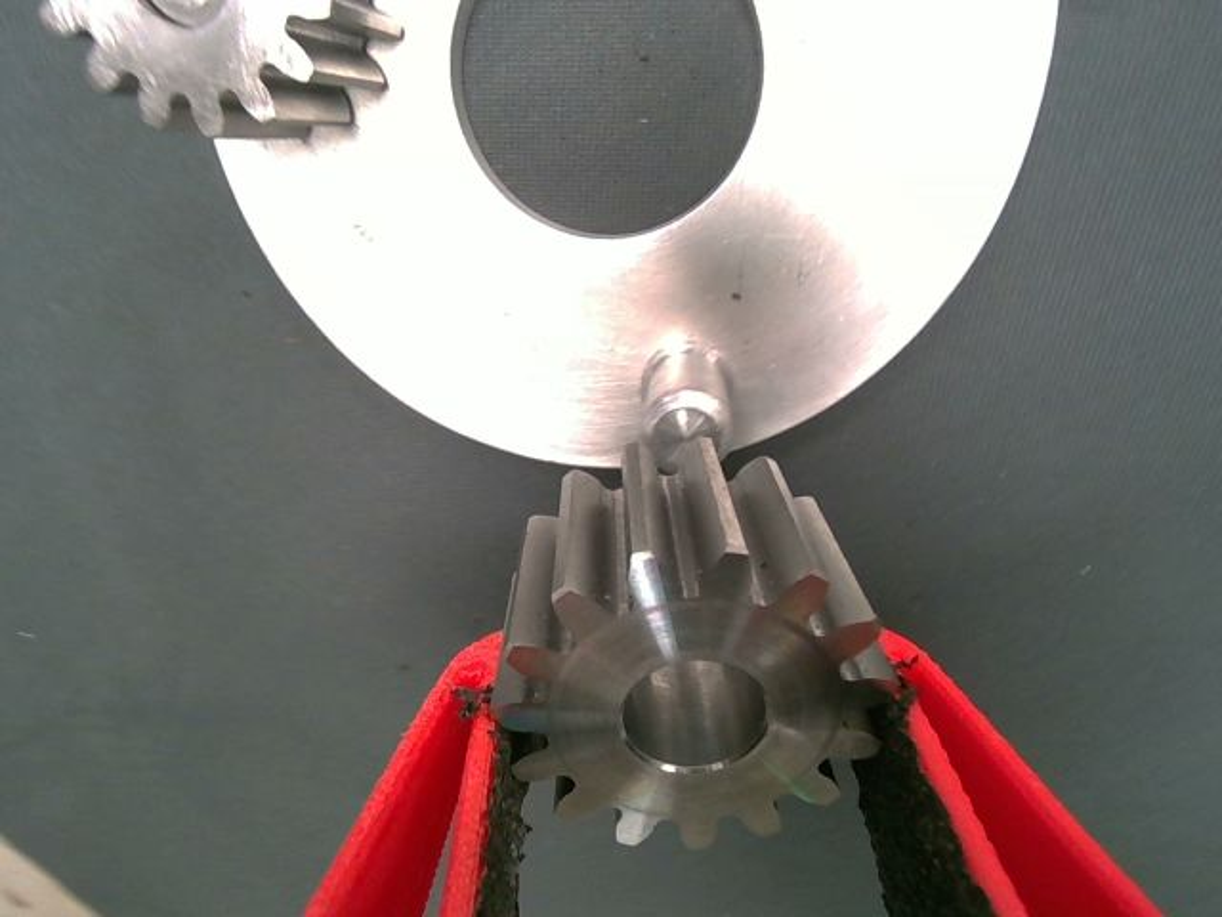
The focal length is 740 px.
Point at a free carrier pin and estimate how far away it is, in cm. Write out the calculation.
Location: (680, 394)
Edge pixels: (640, 412), (727, 403)
Size in pixels = √((727 − 640)² + (412 − 403)²) = 87 px
True size ≈ 1.5 cm
Depth = focal length × true size / size in pixels = 740 × 1.5 / 87 = 12.8 cm
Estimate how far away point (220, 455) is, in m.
0.167
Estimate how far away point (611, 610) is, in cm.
7.3
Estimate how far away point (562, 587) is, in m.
0.072
